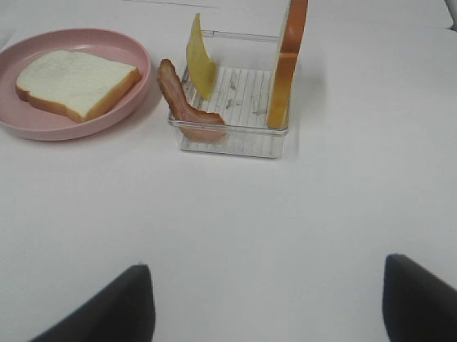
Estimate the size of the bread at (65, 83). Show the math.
Physical size ≈ 12.4 cm
Opposite edges: (21, 71), (120, 98)
Apparent size = √((120 − 21)² + (98 − 71)²) = 103 px
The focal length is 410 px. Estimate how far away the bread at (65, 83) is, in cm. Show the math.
Depth = focal length × physical size / apparent size = 410 × 12.4 / 103 = 49.4 cm
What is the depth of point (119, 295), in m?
0.10
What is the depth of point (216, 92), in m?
0.54
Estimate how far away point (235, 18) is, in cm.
66.3
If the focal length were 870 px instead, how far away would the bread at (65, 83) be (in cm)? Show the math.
Depth = focal length × physical size / apparent size = 870 × 12.4 / 103 = 104.7 cm
